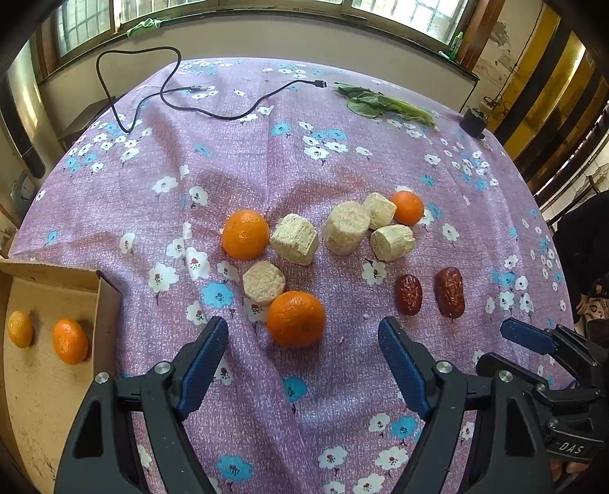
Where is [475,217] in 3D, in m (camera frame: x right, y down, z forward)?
(0.226, -0.051, 0.244)

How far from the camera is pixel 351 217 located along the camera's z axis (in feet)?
0.544

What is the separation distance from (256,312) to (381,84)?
1.694 feet

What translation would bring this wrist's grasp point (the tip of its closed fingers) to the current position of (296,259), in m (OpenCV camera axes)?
(-0.005, -0.033, 0.031)

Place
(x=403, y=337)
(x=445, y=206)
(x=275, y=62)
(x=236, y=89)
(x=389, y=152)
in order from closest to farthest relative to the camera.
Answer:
(x=403, y=337) < (x=445, y=206) < (x=389, y=152) < (x=236, y=89) < (x=275, y=62)

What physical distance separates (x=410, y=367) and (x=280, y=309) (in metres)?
0.078

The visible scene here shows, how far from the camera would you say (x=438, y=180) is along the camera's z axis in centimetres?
26.2

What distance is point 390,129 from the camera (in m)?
0.299

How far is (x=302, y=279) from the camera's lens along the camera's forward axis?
6.62 inches

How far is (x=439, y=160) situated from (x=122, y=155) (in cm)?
42.8

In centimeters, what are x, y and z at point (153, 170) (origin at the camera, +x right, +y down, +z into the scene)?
(-15.9, -9.0, 19.8)

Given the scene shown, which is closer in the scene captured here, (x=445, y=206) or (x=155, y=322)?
(x=155, y=322)

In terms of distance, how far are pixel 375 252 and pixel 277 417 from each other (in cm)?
14.2

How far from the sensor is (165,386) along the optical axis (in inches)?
2.40

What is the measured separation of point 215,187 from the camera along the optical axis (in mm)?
172

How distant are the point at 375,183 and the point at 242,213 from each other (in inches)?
5.61

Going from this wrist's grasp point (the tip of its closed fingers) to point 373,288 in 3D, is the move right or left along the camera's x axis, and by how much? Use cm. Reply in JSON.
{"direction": "right", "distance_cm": 5.4}

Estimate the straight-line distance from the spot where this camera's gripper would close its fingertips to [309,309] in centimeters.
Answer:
0.5

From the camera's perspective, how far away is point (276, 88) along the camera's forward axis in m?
0.309

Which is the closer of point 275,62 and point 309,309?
point 309,309

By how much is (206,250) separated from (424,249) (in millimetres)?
186

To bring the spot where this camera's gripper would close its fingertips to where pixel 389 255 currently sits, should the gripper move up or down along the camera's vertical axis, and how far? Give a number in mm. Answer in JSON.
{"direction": "up", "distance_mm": 35}

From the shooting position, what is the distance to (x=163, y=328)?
0.137m

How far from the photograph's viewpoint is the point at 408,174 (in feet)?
0.819

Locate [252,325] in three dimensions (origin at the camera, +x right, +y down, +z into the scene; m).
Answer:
(-0.033, 0.045, 0.145)

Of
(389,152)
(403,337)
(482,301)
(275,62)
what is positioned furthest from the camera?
(275,62)

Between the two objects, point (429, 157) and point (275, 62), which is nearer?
point (429, 157)
